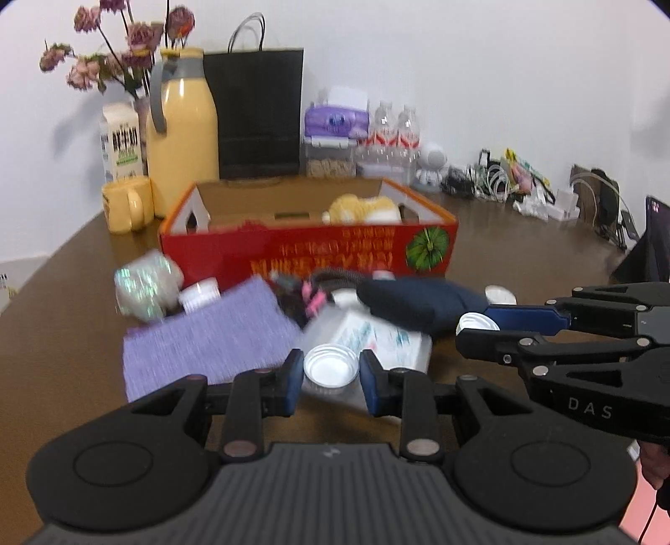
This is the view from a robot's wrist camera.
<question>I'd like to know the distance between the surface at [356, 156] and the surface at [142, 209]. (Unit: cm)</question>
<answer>50.9 centimetres</answer>
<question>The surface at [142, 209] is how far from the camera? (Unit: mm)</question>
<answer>418 millimetres</answer>
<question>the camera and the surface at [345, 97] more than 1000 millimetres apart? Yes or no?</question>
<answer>no</answer>
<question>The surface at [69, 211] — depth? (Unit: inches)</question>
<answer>25.6 inches</answer>
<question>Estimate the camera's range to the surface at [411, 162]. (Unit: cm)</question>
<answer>76.7 centimetres</answer>
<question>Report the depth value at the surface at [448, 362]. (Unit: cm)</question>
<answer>24.5 centimetres</answer>
